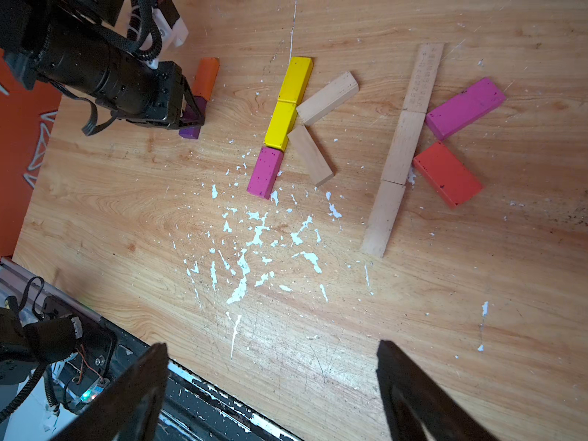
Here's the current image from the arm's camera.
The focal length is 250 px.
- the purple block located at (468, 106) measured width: 0.030m
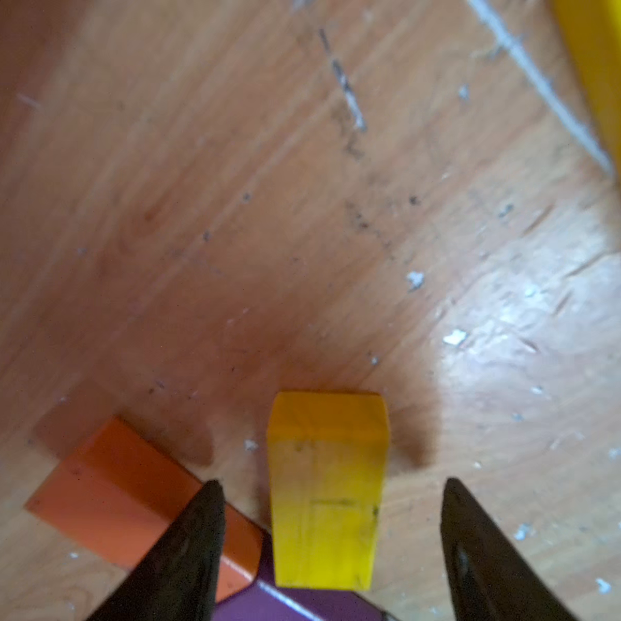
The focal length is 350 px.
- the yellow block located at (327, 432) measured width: 0.027m
